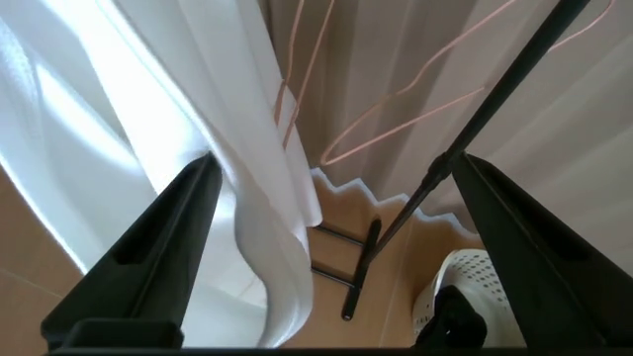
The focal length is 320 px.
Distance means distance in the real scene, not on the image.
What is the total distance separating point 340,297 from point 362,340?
0.509ft

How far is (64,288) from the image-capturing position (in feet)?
3.596

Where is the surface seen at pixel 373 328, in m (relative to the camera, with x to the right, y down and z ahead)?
(0.196, 0.514, 1.082)

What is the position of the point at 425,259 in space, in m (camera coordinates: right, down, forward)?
(0.414, 0.307, 1.199)

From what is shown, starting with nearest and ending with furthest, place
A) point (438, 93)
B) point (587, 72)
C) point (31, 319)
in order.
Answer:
point (587, 72) < point (438, 93) < point (31, 319)

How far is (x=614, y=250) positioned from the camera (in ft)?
3.227

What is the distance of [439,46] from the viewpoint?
650mm

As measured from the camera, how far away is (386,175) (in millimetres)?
1250

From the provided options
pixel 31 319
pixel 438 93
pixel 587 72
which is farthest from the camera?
pixel 31 319

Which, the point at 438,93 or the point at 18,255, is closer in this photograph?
the point at 438,93

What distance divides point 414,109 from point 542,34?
0.577m

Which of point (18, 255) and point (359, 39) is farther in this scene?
point (18, 255)

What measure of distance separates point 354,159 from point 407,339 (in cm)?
65.6

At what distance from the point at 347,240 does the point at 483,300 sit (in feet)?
1.623

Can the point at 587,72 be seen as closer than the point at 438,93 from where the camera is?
Yes

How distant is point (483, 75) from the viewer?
0.670 meters

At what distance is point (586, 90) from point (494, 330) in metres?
0.717

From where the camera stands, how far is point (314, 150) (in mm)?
1272

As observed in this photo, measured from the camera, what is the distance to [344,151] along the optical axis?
118.1 centimetres

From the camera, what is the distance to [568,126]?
670 mm

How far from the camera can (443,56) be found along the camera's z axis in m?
0.674

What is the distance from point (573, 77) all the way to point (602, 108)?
3.73 inches

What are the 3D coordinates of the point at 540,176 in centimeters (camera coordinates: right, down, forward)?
(59.6, -0.3, 84.2)
